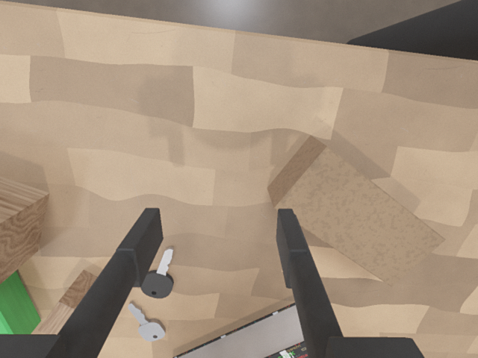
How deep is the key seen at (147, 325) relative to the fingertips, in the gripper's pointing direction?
Only counting the approach direction, the key seen at (147, 325) is forward of the fingertip plane by 4.5 cm.
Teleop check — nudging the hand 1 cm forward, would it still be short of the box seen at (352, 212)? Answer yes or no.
Yes.
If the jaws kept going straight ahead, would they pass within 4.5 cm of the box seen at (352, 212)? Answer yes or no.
No.
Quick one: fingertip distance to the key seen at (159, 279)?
From the end effector fingertips to the key seen at (159, 279) it is 10.5 cm.
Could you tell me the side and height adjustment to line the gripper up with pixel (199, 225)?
The end effector points straight at pixel (199, 225) after shifting 2.0 cm to the left and 3.5 cm down.
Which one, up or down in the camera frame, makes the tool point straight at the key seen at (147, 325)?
To line up on the key seen at (147, 325), the camera view shows the gripper should go down.
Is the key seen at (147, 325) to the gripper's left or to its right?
With the gripper as reference, the key seen at (147, 325) sits to the left.
